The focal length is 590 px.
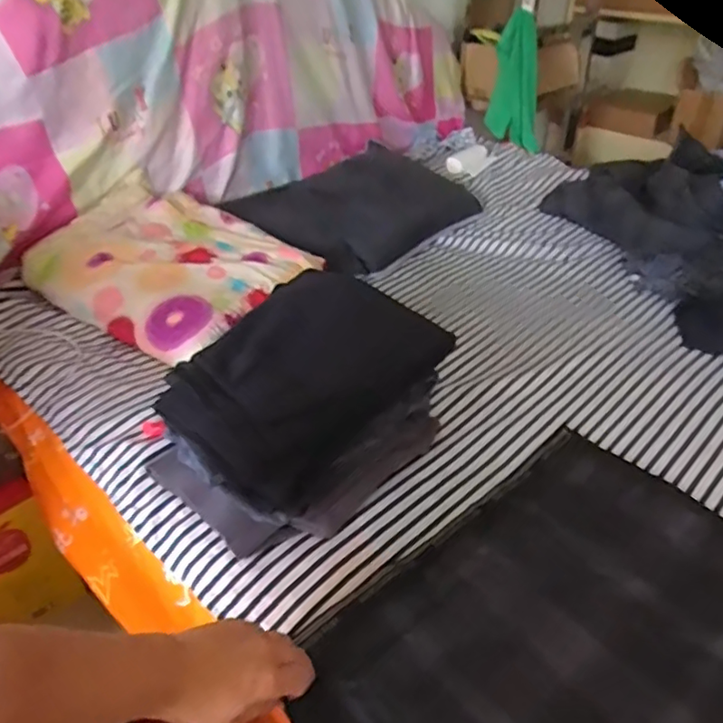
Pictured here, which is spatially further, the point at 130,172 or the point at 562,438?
the point at 130,172

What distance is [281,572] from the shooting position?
2.275ft

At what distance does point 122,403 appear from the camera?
90.6 cm

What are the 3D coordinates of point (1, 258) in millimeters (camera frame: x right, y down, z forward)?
(-682, -195, 1124)

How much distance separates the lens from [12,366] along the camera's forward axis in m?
0.969

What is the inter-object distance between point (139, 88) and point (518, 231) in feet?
2.895

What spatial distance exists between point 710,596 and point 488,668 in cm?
27.8

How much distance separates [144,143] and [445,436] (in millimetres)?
892

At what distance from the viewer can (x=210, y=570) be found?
70.3 centimetres

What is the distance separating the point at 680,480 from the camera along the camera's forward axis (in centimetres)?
81.3

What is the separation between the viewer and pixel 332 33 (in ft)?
4.647

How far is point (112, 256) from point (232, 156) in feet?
1.419

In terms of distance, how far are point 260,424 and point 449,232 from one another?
0.865 metres

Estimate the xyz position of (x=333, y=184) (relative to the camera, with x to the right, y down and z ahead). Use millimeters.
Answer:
(-65, -415, 1373)

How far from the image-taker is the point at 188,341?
0.973m

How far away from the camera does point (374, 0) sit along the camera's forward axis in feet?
4.768

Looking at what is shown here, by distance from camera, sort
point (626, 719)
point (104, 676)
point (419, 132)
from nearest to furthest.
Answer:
point (104, 676), point (626, 719), point (419, 132)

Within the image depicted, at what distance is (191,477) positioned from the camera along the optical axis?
2.553 feet

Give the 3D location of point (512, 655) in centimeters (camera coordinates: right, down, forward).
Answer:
(15.4, 29.9, 59.4)

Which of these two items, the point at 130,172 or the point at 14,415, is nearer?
the point at 14,415

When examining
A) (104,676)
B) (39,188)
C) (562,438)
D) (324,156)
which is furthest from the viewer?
(324,156)

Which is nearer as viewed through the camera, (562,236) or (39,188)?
(39,188)

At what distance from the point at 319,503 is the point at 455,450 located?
0.785 feet
